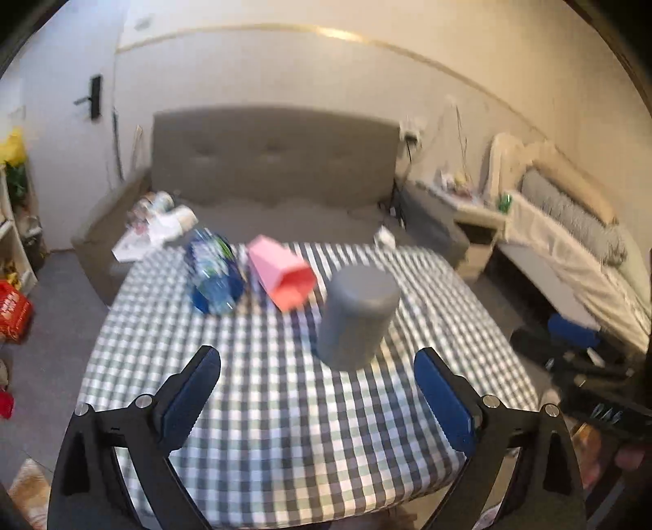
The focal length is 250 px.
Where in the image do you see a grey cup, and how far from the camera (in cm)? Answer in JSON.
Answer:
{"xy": [355, 317], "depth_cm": 20.9}

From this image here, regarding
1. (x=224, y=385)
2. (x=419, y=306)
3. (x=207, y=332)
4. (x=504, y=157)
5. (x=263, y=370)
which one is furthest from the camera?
(x=504, y=157)

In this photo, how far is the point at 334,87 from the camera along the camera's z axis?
0.92 meters

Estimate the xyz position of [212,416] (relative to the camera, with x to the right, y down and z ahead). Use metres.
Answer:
(-0.098, 0.128, 0.196)

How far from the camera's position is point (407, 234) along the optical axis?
1.02 metres

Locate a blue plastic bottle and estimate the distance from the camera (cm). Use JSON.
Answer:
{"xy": [214, 275], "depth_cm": 25.9}

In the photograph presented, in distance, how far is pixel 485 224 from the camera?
110.5 cm

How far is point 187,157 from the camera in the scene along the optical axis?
904 mm

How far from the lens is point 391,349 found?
288 mm

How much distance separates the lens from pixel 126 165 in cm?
91.4

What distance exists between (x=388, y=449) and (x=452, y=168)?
1424 mm

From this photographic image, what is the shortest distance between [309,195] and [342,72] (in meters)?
0.65

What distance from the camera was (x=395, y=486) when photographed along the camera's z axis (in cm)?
15.8

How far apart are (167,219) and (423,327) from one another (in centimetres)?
87.8

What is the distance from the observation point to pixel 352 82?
0.91m

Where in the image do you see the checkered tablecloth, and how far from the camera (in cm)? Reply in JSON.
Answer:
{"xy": [285, 428], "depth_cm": 20.0}

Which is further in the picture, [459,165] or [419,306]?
[459,165]

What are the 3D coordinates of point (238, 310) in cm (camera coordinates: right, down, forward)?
(-10.1, 3.9, 30.8)

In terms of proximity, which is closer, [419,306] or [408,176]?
[419,306]

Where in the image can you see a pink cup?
[285,277]

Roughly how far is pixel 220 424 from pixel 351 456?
12.3 cm
